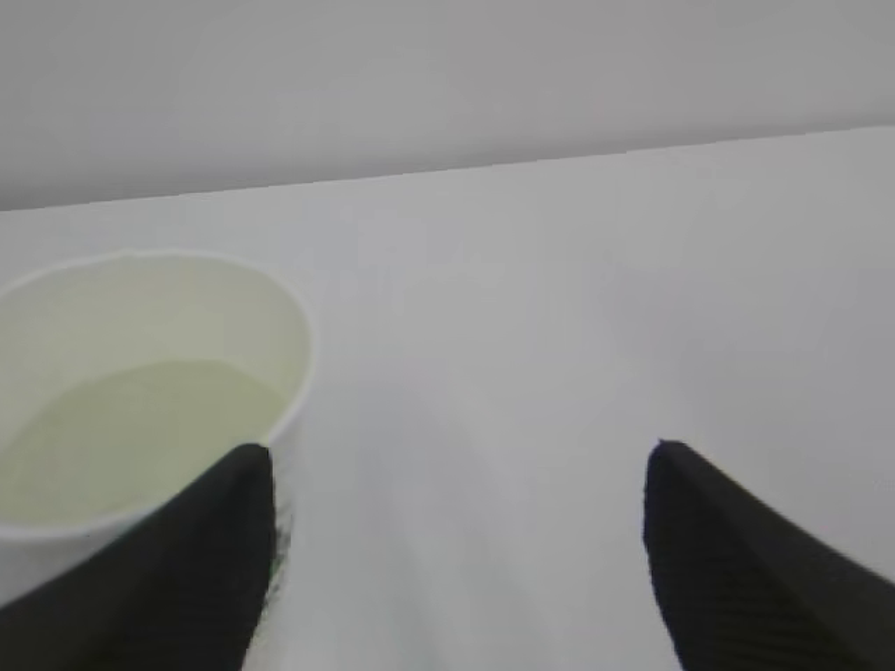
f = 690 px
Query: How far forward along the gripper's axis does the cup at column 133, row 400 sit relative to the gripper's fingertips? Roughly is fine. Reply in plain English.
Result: Ignoring sideways offset, the cup at column 133, row 400 is ahead of the fingertips along the approach axis by 3 in.
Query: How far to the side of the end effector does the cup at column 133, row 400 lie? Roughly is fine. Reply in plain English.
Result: The left/right gap between the gripper fingers and the cup at column 133, row 400 measures 4 in left.
